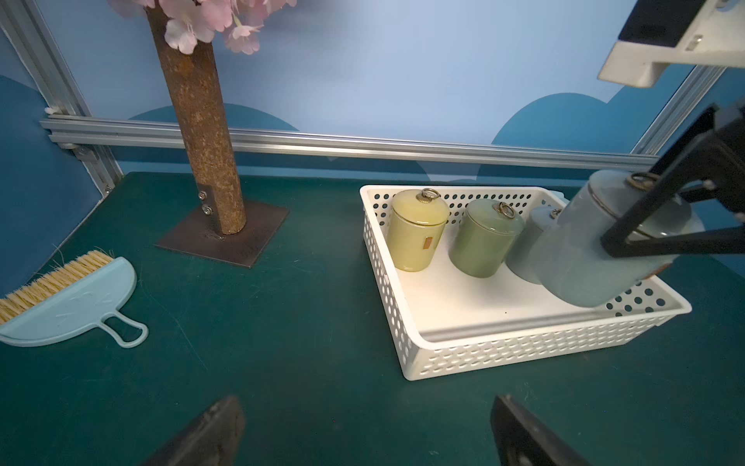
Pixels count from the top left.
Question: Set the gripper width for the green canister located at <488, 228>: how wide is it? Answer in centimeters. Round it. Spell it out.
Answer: seven centimetres

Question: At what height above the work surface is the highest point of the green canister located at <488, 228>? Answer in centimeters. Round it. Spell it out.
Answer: nine centimetres

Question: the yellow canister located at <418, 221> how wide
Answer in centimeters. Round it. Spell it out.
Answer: seven centimetres

